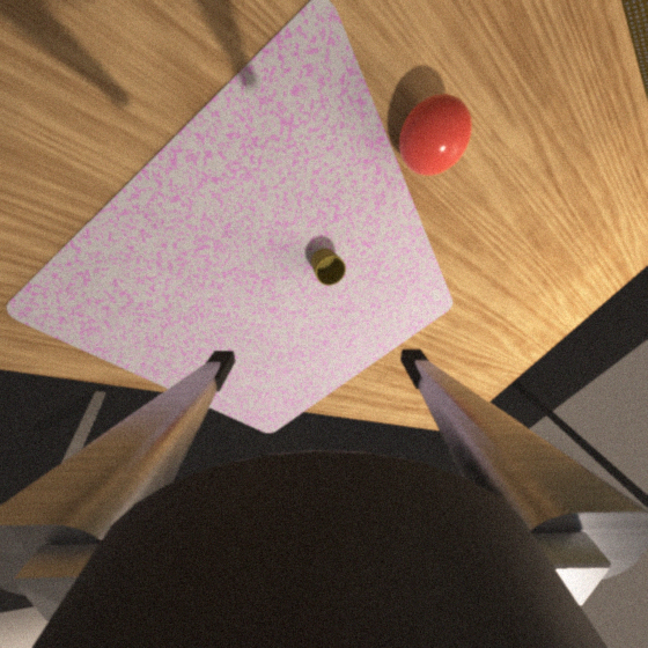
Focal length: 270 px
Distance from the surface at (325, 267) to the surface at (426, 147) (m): 0.160
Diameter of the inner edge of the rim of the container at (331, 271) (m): 0.034
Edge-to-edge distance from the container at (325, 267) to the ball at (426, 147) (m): 0.113
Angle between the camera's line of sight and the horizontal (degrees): 50
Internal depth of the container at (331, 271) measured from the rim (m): 0.027
